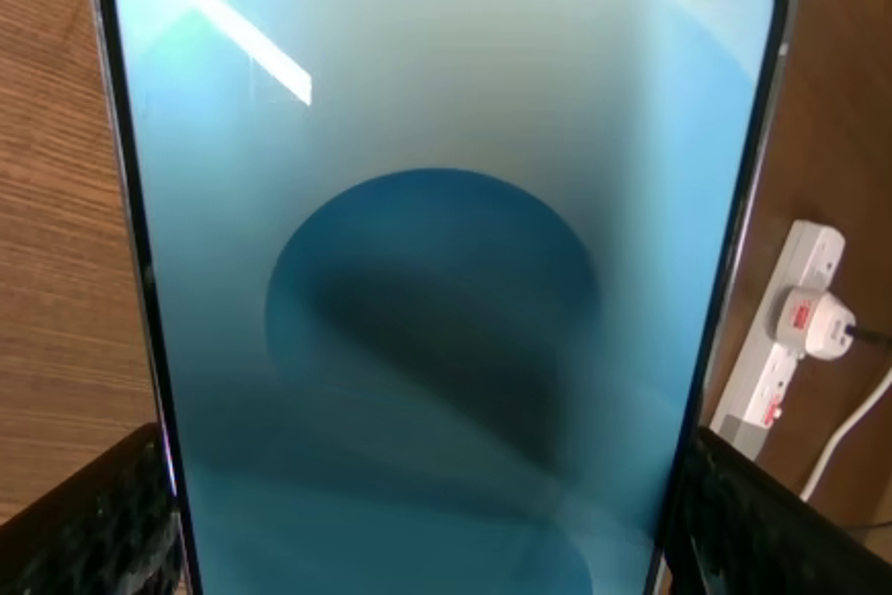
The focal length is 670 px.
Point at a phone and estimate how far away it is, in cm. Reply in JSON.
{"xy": [439, 91], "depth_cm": 7.0}
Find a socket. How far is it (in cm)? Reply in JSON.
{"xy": [749, 407], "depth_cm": 53.4}
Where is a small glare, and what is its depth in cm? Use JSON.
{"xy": [234, 27], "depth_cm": 6.8}
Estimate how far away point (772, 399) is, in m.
0.54
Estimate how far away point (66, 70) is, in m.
0.25
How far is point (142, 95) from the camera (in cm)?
7.0
